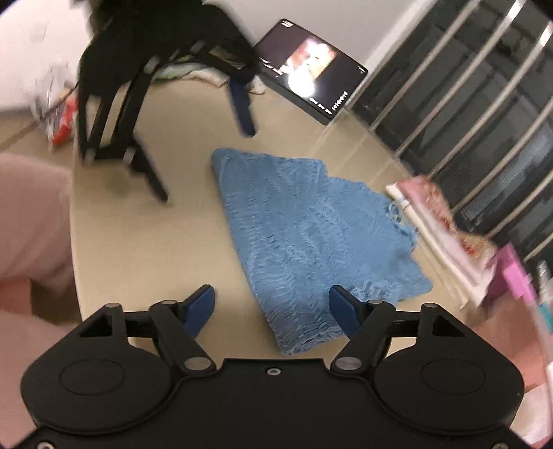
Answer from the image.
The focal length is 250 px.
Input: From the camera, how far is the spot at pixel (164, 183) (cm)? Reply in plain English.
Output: In this image, the depth of the spot at pixel (164, 183) is roughly 19.9 cm.
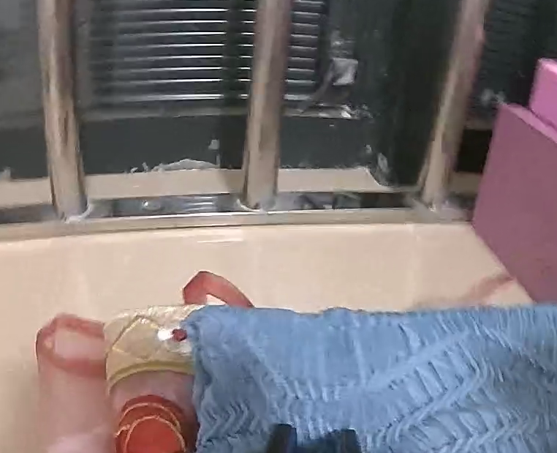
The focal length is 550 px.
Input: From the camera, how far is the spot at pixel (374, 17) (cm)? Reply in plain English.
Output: In this image, the depth of the spot at pixel (374, 17) is roughly 36.1 cm.
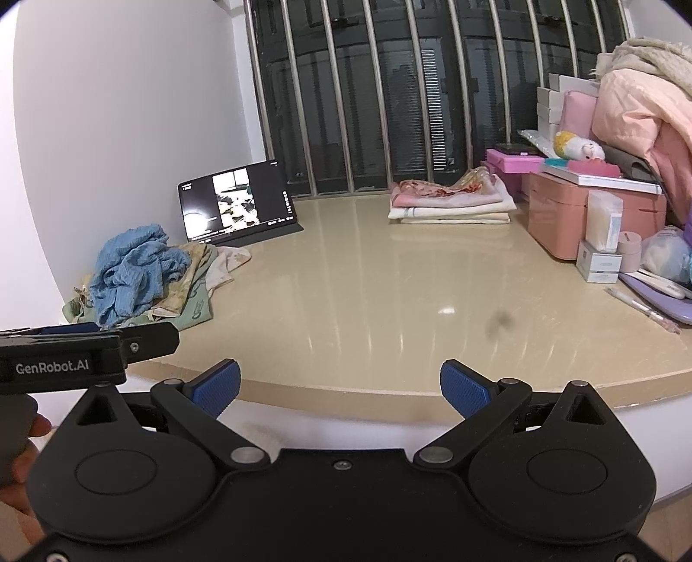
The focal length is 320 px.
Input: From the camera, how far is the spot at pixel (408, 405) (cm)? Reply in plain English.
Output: In this image, the depth of the spot at pixel (408, 405) is roughly 27.5 cm.
